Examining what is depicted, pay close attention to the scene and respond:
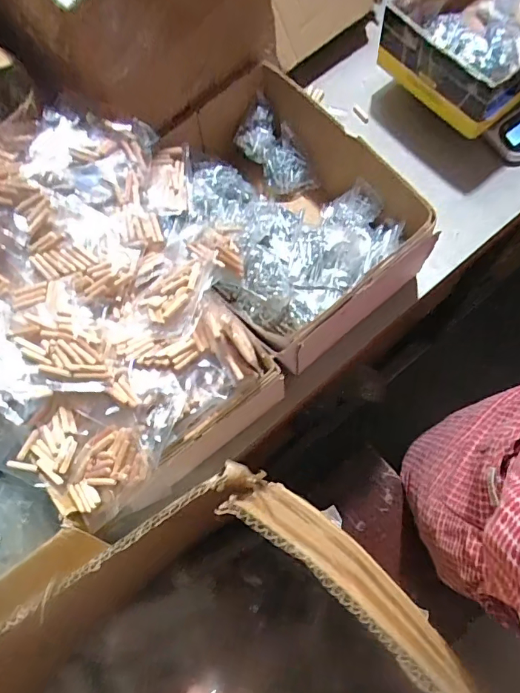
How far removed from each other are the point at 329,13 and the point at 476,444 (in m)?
0.679

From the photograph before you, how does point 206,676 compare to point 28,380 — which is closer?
point 28,380

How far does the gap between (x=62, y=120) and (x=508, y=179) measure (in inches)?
20.89

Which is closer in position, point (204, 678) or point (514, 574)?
point (514, 574)

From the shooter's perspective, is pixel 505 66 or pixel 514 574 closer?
pixel 514 574

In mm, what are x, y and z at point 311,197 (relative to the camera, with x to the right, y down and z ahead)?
(69, -183, 634)

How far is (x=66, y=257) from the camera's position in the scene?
17.98 inches

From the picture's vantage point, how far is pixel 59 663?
0.551 meters

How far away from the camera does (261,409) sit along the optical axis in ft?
1.777

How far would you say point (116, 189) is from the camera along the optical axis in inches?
19.45

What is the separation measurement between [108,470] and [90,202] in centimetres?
26.4

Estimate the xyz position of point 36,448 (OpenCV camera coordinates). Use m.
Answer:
(-0.198, 0.096, 0.416)

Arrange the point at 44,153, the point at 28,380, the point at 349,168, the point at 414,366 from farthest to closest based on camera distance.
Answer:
the point at 414,366
the point at 349,168
the point at 44,153
the point at 28,380

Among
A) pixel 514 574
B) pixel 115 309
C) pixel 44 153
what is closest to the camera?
pixel 514 574

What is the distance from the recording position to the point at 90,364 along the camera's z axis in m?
0.416

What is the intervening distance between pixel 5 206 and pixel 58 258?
2.60 inches

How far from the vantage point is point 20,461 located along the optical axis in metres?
0.412

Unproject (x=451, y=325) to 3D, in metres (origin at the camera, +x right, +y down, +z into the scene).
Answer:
(0.499, -0.041, 1.191)

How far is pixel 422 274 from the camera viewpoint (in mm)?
590

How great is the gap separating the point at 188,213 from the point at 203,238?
0.052 meters

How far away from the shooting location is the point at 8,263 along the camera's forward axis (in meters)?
0.463

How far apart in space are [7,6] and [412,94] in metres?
0.463

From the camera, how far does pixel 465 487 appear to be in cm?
52.0
